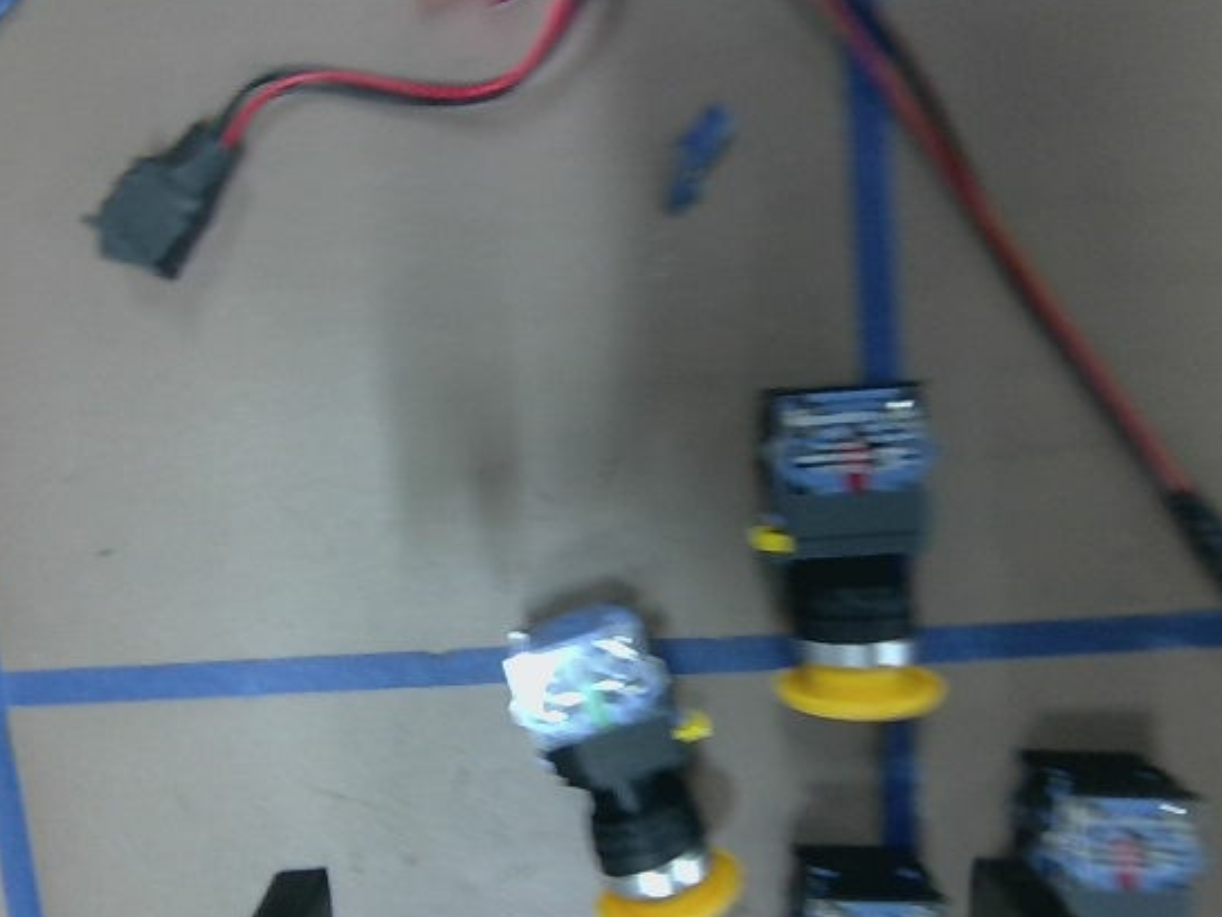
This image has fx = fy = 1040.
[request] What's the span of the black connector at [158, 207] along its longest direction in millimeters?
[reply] 37 mm
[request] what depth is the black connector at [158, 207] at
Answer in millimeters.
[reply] 243 mm
